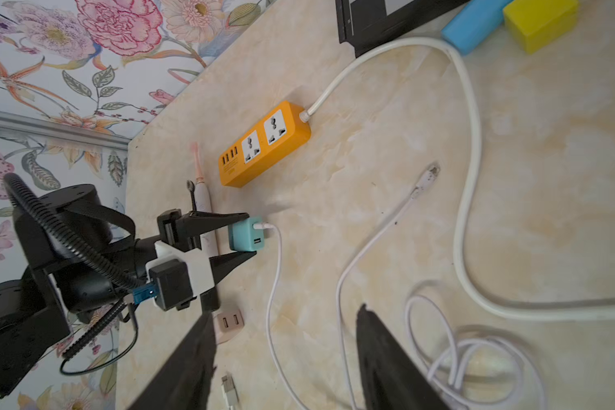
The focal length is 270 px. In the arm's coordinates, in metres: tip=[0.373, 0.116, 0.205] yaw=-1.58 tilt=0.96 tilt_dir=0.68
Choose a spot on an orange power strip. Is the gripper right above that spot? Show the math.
Orange power strip: pixel (281, 132)
Spot straight below the gripper: (441, 279)
Error right in the picture ≈ -0.156 m
Error up in the picture ≈ 0.154 m
Picture right, in the arm's axes = (cos(yaw), sin(yaw)) = (cos(-1.58), sin(-1.58)) = (-0.009, -1.000)
Picture up, in the arm's axes = (-sin(yaw), cos(yaw)) = (1.000, -0.009)
Move = error right × picture right + error up × picture up = -0.156 × (-0.009, -1.000) + 0.154 × (1.000, -0.009) = (0.155, 0.155) m
Goal = tip + move = (0.373, 0.116) + (0.155, 0.155) = (0.528, 0.271) m
Distance to move = √(0.155² + 0.155²) = 0.219 m
Lined up (within 0.02 m)? 0.219 ≥ 0.02, so no
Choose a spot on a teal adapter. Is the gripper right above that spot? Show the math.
Teal adapter: pixel (245, 238)
Spot straight below the gripper: (441, 279)
Error right in the picture ≈ -0.202 m
Error up in the picture ≈ 0.032 m
Picture right, in the arm's axes = (cos(yaw), sin(yaw)) = (cos(-1.58), sin(-1.58)) = (-0.009, -1.000)
Picture up, in the arm's axes = (-sin(yaw), cos(yaw)) = (1.000, -0.009)
Move = error right × picture right + error up × picture up = -0.202 × (-0.009, -1.000) + 0.032 × (1.000, -0.009) = (0.034, 0.202) m
Goal = tip + move = (0.373, 0.116) + (0.034, 0.202) = (0.407, 0.318) m
Distance to move = √(0.034² + 0.202²) = 0.205 m
Lined up (within 0.02 m)? 0.205 ≥ 0.02, so no
